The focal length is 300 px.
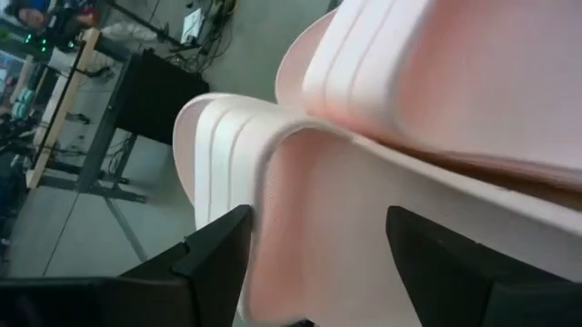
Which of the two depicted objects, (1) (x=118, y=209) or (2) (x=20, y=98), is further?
(1) (x=118, y=209)

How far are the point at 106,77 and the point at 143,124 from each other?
62.2 centimetres

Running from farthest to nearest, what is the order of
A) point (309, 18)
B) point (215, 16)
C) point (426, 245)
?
point (215, 16) → point (309, 18) → point (426, 245)

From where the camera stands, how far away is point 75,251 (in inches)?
128.60

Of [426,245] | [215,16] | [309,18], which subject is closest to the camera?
[426,245]

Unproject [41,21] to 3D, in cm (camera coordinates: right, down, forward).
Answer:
(-183.0, -105.5, 211.8)

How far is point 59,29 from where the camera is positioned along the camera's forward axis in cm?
215.0

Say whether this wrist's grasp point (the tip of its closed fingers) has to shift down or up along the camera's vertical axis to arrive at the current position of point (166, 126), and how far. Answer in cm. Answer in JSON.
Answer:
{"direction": "up", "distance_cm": 32.5}

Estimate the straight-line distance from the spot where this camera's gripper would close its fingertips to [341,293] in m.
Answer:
0.053

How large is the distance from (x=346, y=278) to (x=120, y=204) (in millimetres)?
3229

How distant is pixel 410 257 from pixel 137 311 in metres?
0.074

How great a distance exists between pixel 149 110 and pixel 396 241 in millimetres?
2352

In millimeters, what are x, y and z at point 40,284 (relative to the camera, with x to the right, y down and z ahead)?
(-30, 14, 35)

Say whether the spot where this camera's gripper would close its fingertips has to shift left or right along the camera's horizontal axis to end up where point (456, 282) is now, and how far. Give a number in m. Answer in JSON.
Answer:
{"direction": "right", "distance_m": 0.028}

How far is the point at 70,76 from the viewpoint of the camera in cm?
207.7

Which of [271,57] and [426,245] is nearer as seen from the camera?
[426,245]

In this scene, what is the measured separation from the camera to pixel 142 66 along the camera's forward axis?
2038 mm

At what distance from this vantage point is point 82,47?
6.850 ft

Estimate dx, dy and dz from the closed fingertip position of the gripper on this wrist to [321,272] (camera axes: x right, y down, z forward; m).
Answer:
(0.003, 0.031, 0.031)

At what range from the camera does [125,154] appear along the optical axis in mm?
2652

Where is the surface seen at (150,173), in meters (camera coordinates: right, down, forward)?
(-1.287, 0.058, 2.639)

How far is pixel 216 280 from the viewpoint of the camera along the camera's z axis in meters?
0.071

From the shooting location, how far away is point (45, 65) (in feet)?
6.693

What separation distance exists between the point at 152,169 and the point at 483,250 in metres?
2.896

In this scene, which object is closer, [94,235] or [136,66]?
[136,66]

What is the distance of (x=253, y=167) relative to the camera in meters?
0.109

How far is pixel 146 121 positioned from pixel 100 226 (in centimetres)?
159.3
